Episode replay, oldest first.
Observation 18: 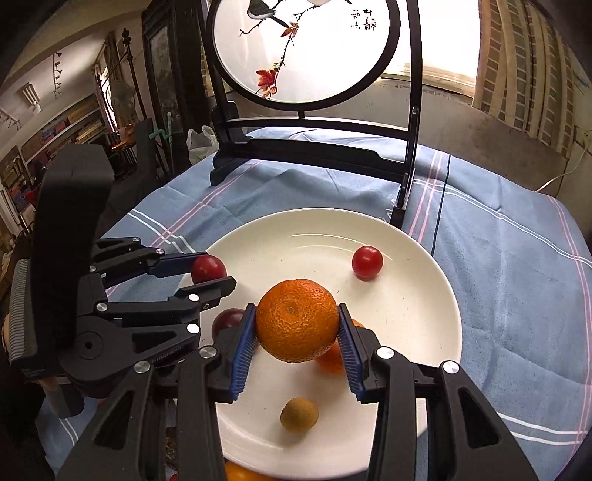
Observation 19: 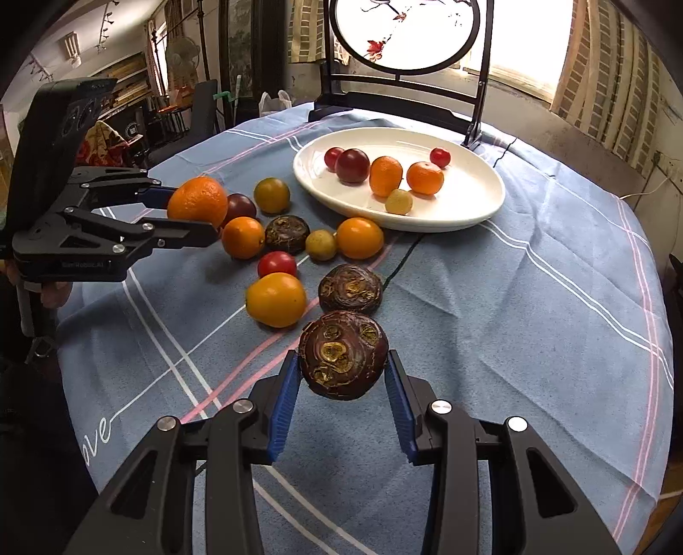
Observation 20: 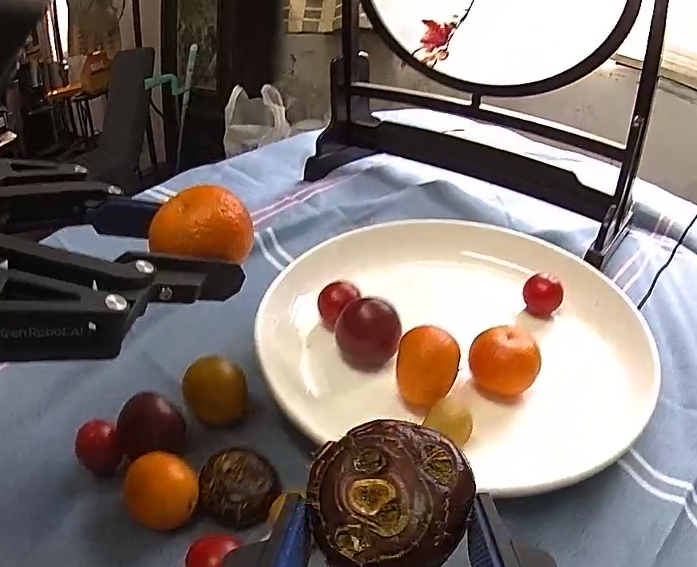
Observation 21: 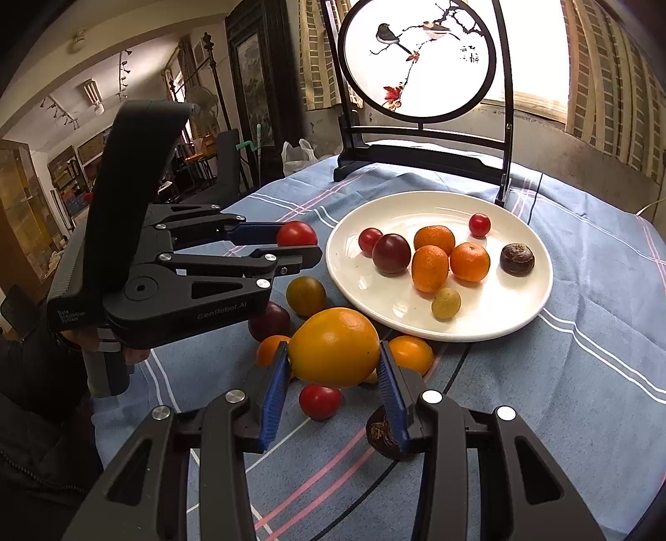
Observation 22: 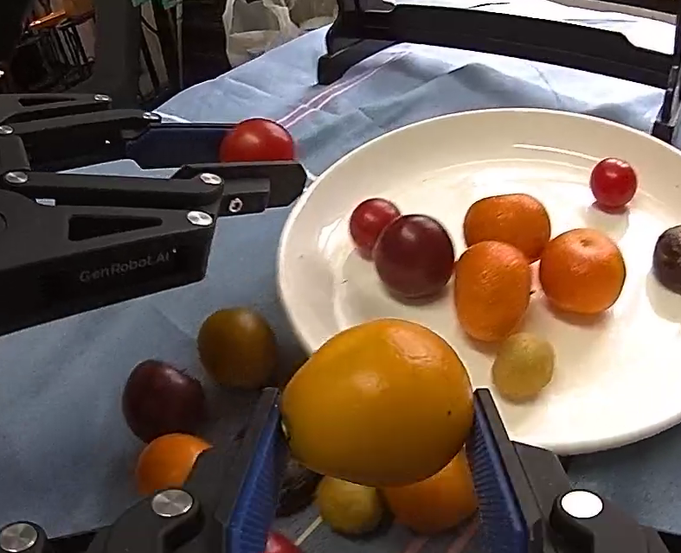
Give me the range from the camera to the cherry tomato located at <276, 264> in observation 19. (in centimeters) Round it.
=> 19 centimeters.
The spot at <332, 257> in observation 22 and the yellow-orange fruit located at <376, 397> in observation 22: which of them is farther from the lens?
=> The spot at <332, 257> in observation 22.
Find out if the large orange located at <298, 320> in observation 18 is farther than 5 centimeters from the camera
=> Yep.
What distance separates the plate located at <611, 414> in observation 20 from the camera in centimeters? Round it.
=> 25 centimeters.
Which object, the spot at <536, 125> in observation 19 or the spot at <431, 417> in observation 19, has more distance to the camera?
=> The spot at <536, 125> in observation 19.
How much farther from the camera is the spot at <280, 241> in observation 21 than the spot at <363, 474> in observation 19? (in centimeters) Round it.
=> 7 centimeters.
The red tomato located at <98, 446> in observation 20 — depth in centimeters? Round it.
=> 23 centimeters.
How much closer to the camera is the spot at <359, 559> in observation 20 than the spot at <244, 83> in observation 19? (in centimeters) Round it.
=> 112 centimeters.
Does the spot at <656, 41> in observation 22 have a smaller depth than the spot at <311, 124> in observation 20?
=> Yep.
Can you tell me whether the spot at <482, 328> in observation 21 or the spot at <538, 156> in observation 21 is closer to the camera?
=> The spot at <482, 328> in observation 21.
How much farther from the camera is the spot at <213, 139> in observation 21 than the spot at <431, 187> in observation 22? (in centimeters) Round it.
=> 194 centimeters.
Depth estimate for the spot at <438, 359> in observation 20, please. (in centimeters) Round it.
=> 25 centimeters.
